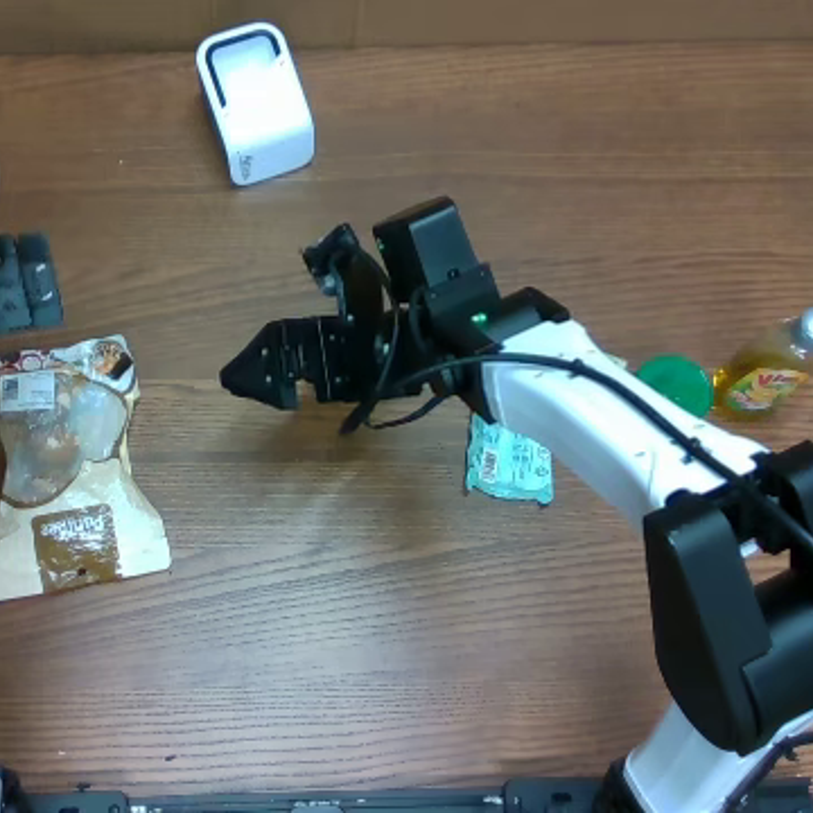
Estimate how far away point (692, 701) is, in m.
0.503
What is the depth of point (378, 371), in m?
0.757
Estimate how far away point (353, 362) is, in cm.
76.7
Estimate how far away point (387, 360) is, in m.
0.749
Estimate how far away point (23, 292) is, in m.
0.702
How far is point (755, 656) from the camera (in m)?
0.462
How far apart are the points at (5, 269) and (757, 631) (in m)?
0.502
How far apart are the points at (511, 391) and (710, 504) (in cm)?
16.3
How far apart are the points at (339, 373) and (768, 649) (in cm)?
37.6
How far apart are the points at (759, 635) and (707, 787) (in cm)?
17.1
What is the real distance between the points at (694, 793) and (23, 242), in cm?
55.8
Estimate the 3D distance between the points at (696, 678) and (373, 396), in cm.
36.0
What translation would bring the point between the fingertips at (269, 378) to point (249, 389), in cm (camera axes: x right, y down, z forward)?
-1.6, 1.0, -5.9
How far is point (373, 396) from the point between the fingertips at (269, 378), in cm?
10.2
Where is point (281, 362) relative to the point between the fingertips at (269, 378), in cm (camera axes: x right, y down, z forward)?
0.8, -0.9, -10.2
